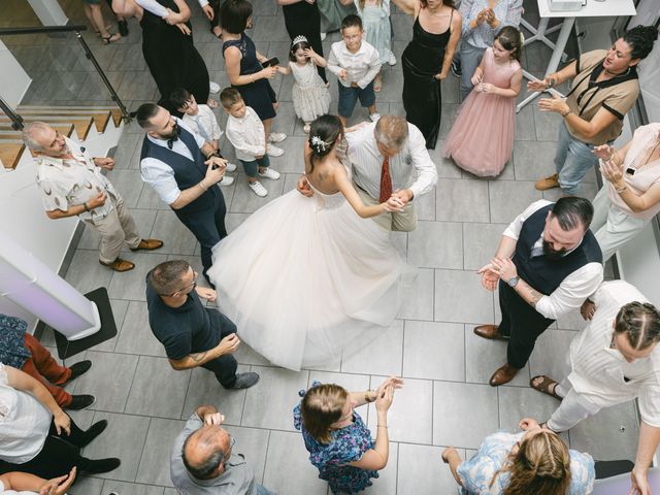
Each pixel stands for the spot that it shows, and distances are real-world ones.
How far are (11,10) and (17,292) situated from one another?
458 centimetres

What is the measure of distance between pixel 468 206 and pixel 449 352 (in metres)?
1.38

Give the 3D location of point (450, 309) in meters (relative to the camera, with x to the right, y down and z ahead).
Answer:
(0.94, 0.49, 3.98)

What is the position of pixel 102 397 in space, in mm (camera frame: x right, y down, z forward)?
(-1747, 1153, 3895)

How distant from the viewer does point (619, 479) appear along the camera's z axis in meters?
2.50

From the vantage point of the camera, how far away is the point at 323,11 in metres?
5.72

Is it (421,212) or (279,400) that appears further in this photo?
(421,212)

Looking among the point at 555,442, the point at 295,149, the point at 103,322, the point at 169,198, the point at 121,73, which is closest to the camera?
the point at 555,442

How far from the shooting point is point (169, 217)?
4.80 m

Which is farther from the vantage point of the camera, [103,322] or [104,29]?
[104,29]

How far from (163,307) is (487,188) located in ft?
10.0

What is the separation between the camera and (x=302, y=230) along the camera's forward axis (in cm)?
359

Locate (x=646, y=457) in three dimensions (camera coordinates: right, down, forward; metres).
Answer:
(1.47, 0.98, 2.36)

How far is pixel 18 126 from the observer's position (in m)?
4.57

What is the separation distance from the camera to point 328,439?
237cm

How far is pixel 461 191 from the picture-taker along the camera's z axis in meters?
4.58

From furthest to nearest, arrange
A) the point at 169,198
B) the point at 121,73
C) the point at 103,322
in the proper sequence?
the point at 121,73
the point at 103,322
the point at 169,198

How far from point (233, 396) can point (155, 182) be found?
1.66m

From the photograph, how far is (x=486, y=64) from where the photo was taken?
402cm

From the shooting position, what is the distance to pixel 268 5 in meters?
6.39

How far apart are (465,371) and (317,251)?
4.59 ft

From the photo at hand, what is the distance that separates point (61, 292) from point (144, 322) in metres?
0.69

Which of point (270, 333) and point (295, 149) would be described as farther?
point (295, 149)
